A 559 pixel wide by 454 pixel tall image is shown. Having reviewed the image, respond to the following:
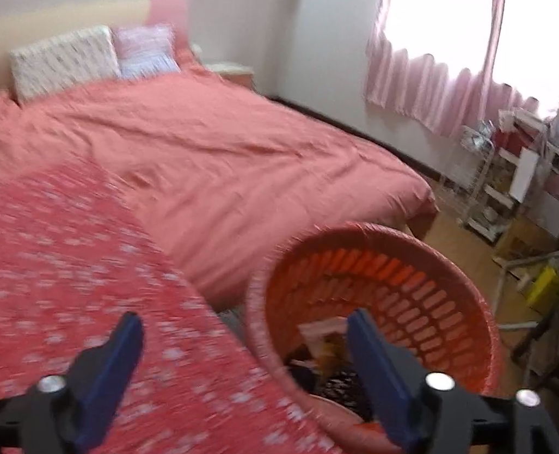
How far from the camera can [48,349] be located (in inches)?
7.77

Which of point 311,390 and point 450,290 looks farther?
point 311,390

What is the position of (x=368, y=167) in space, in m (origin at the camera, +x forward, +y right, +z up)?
(1.129, 0.313, 0.207)

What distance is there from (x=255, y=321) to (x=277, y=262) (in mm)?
83

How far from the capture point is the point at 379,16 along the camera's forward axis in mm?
2065

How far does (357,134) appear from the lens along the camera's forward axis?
2705mm

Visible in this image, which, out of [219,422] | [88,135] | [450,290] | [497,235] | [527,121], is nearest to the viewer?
[219,422]

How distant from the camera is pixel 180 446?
0.170 m

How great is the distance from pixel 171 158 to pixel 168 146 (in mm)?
108

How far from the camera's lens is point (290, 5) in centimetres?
264.9

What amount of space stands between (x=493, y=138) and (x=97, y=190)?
6.328 feet

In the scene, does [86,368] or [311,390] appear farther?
[311,390]

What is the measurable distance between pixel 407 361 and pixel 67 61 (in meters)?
2.129

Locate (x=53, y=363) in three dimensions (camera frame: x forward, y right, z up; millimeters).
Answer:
(190, -164, -101)

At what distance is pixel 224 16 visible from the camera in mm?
2311

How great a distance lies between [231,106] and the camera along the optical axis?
150.1 centimetres

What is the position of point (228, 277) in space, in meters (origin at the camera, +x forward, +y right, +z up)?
(0.669, -0.103, -0.102)

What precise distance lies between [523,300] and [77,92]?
2637 millimetres

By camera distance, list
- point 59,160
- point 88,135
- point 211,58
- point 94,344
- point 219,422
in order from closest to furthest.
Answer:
point 219,422 < point 94,344 < point 59,160 < point 88,135 < point 211,58

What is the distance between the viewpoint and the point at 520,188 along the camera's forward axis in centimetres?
140.3

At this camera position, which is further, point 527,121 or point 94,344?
point 527,121

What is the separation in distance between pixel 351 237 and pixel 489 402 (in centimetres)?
33.6

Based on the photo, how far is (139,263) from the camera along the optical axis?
289 millimetres
